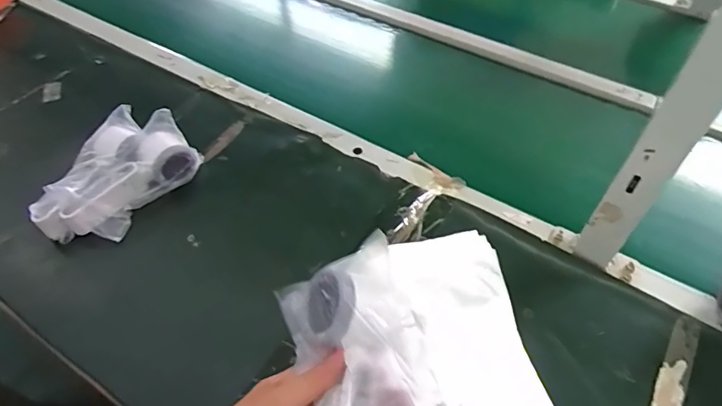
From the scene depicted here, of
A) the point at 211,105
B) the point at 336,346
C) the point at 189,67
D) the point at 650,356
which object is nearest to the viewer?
the point at 336,346

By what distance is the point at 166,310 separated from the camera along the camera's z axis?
1.816ft

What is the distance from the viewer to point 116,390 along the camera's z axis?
0.509 metres

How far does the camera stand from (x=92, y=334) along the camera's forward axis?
0.523 meters

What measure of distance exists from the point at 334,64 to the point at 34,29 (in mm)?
910

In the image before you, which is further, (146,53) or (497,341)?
(146,53)

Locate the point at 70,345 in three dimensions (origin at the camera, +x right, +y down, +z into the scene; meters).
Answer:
(-0.309, 0.151, 0.512)

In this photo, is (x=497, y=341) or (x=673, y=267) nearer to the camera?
(x=497, y=341)

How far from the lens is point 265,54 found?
5.135 feet

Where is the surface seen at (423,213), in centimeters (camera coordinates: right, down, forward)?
(7.9, 1.3, 60.9)

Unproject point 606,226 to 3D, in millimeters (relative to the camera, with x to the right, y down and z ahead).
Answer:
(264, 25, 520)

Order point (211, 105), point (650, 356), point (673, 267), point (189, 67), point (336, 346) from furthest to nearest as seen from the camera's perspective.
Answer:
point (189, 67) > point (211, 105) > point (673, 267) > point (650, 356) > point (336, 346)

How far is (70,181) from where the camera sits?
583mm

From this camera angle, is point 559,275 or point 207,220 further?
point 207,220

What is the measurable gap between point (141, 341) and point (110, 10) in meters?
1.230

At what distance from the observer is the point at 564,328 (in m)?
0.508

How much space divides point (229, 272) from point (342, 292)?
0.906ft

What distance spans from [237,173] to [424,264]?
312 mm

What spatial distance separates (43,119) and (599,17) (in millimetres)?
1112

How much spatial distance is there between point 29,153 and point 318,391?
0.589 meters

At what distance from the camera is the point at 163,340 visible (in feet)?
1.775

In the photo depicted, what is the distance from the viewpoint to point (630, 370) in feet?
1.604

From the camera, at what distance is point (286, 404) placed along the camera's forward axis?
33.3 centimetres
